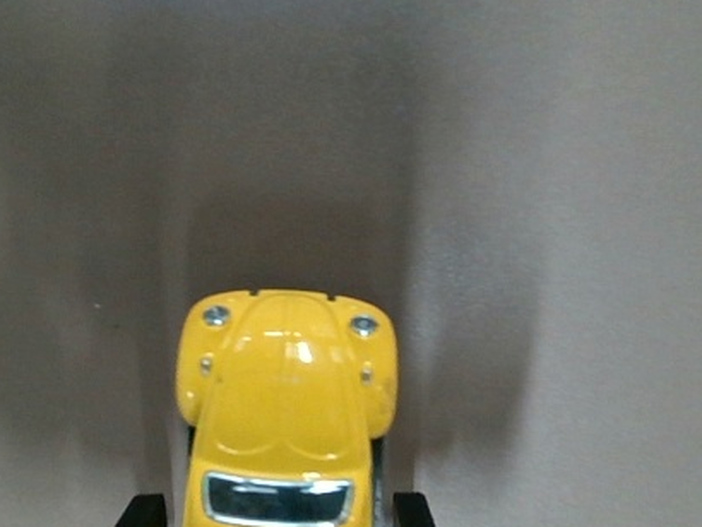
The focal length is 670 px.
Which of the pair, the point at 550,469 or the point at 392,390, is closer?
the point at 392,390

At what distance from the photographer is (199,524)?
116mm

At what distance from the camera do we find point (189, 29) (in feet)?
0.46

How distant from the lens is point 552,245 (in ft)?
0.49

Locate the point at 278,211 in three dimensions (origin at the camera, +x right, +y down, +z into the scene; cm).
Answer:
(-1.6, -1.1, 14.5)

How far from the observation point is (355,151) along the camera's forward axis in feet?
0.47

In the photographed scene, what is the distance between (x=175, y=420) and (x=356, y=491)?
52 mm

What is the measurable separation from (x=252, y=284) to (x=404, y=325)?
0.04m

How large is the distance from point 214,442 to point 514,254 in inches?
2.99

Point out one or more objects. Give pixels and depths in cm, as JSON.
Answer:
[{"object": "car", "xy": [285, 399], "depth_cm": 12.0}]

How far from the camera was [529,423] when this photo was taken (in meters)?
0.15

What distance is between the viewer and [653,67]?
14.4cm

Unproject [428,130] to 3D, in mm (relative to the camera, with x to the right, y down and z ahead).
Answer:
(17, -28, 144)

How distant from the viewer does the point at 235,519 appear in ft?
0.38

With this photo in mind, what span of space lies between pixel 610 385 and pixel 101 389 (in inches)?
4.58

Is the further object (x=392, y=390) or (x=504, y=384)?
(x=504, y=384)

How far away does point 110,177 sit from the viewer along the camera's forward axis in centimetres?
14.2
